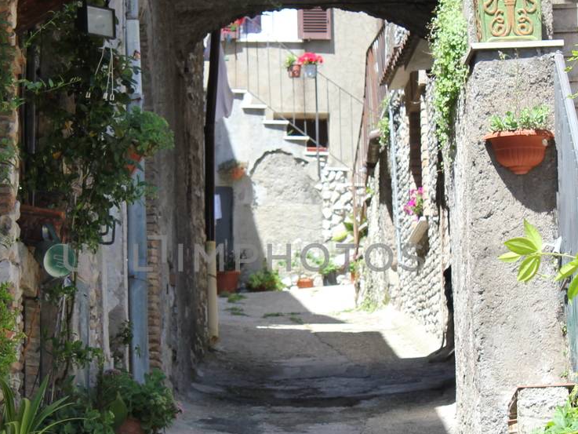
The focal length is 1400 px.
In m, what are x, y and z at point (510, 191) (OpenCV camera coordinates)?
(1.47, -0.16, 9.34)

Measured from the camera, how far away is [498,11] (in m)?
9.33

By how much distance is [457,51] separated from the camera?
9704mm

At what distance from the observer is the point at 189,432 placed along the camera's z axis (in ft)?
34.7

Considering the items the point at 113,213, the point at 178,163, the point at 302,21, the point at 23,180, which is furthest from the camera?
the point at 302,21

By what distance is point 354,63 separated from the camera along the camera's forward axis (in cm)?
2594

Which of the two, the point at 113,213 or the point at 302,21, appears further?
the point at 302,21

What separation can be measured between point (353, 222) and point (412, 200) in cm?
722

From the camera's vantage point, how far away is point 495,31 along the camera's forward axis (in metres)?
9.32

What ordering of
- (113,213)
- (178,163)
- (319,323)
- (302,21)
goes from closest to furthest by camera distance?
(113,213)
(178,163)
(319,323)
(302,21)

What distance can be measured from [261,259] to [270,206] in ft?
3.00

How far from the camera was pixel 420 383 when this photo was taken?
12482 mm

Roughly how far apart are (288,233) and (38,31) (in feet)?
54.0

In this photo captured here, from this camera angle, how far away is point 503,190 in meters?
9.35

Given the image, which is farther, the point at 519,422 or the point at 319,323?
the point at 319,323

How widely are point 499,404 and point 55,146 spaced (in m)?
3.30

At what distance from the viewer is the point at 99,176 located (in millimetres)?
8374

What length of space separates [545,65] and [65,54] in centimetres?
314

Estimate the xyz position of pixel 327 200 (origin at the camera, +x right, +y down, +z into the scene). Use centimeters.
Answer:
(67, -29, 2449)

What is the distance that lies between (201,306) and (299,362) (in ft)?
4.02

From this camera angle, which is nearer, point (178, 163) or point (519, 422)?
point (519, 422)

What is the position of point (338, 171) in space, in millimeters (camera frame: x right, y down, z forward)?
(866, -798, 24746)

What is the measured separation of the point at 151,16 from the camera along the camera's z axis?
11.5 m
